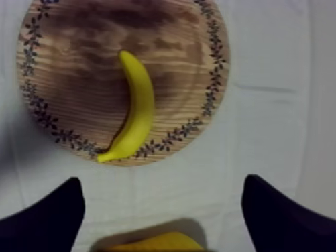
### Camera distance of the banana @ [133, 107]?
Roughly 33.0 cm.

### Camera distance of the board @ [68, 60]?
Roughly 31.3 cm.

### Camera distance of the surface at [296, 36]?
Roughly 42.8 cm.

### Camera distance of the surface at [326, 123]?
Roughly 44.5 cm.

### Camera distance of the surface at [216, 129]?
Roughly 41.0 cm.

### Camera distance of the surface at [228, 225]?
Roughly 46.7 cm.

